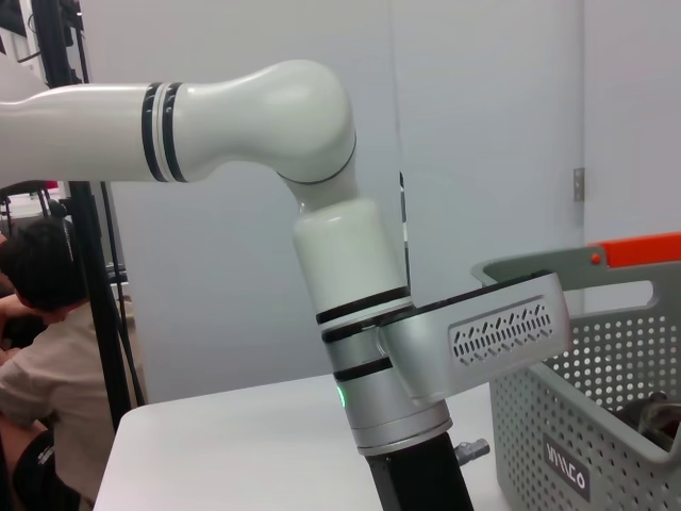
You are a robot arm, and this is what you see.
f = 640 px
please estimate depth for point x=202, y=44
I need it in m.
0.814
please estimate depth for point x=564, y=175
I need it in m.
0.878
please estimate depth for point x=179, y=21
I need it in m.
0.804
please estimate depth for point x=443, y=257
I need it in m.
0.917
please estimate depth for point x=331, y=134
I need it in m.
0.366
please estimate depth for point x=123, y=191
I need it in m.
0.856
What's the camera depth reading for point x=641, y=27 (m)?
0.710
